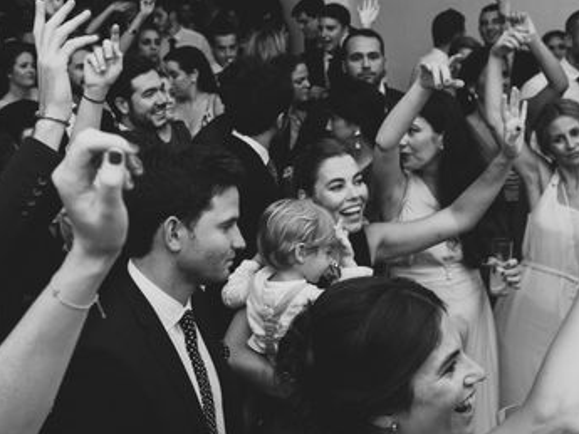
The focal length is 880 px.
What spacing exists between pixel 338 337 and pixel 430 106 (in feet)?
6.89

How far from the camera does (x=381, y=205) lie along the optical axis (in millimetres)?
3436

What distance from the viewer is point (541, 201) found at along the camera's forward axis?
3.32 meters

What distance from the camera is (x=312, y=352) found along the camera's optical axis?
4.94 feet

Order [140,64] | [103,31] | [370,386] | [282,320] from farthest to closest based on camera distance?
[103,31], [140,64], [282,320], [370,386]

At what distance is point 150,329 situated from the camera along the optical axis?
179cm

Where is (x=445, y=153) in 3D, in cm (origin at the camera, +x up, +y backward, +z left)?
(24, -342, -59)

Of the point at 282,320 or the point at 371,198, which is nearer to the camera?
the point at 282,320

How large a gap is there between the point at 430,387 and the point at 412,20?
605cm

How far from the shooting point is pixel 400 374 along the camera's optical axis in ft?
4.73

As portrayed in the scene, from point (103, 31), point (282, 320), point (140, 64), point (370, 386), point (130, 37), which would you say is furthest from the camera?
point (103, 31)

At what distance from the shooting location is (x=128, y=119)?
162 inches

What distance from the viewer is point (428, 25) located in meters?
7.02

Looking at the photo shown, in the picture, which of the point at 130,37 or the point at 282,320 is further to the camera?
the point at 130,37

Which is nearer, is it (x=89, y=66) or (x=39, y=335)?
(x=39, y=335)

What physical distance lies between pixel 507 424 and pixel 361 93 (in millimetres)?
2754

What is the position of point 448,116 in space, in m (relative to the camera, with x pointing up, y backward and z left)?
(0.39, -3.47, -0.61)

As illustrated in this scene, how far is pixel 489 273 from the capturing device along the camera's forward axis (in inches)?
150

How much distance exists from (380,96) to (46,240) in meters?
1.73

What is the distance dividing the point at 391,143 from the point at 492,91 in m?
0.60

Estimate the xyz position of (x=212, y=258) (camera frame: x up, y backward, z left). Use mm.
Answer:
(-95, -1969, 174)

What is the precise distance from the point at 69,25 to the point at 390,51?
5938mm

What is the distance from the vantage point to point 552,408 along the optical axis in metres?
1.13
